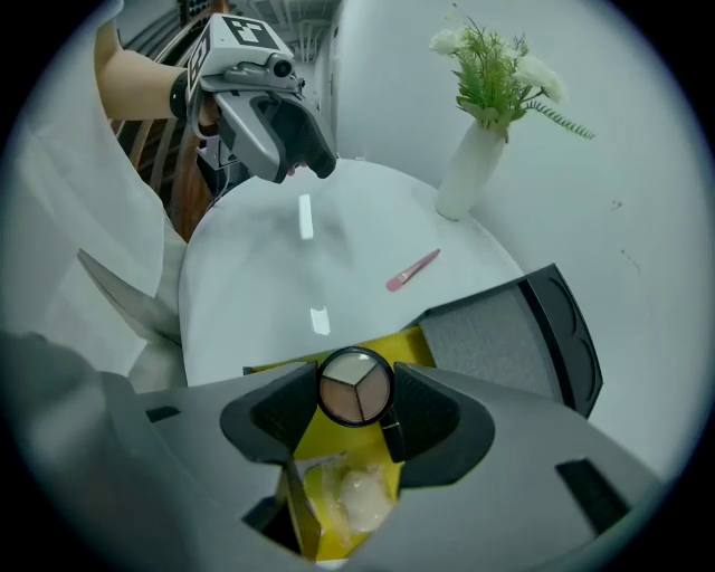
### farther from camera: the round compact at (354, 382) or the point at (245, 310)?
The point at (245, 310), by depth.

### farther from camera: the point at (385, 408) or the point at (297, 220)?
The point at (297, 220), by depth.

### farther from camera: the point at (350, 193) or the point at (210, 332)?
The point at (350, 193), by depth.

